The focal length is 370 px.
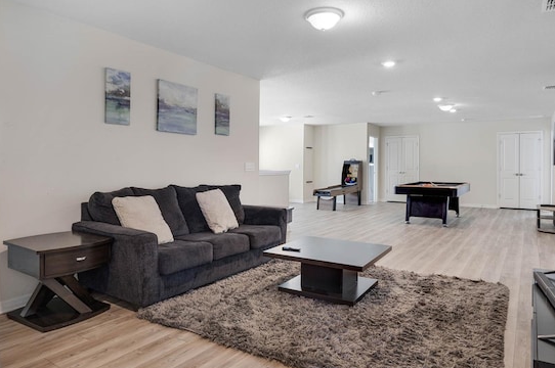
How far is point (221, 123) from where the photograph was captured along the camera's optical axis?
480 centimetres

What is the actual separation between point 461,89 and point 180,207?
16.0ft

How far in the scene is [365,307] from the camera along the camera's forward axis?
2903 mm

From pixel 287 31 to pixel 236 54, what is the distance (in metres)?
0.92

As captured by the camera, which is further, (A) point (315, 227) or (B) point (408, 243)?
(A) point (315, 227)

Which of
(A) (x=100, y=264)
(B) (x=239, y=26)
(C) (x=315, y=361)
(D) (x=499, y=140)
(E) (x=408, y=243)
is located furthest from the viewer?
(D) (x=499, y=140)

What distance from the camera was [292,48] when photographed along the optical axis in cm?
400

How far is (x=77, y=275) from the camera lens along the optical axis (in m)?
3.27

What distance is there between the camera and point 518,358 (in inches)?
86.6

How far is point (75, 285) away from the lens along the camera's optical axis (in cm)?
285

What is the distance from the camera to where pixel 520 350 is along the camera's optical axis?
2.29 metres

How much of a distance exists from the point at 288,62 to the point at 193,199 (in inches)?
80.0

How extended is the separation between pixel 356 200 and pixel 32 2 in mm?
9002

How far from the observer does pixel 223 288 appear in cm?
331

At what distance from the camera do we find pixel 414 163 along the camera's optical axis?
36.9 feet

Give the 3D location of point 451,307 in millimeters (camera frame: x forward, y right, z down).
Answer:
(2908, 1337, 949)

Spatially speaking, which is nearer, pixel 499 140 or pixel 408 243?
pixel 408 243

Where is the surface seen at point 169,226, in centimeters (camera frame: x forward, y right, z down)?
(361, -104, 41)

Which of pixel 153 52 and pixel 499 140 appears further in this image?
pixel 499 140

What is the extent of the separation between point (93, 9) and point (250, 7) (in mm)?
1287

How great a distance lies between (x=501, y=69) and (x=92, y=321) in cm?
529

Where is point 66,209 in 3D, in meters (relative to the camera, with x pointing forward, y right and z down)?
(3.24, -1.83, 0.22)

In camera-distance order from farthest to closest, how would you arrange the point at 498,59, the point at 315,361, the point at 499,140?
1. the point at 499,140
2. the point at 498,59
3. the point at 315,361
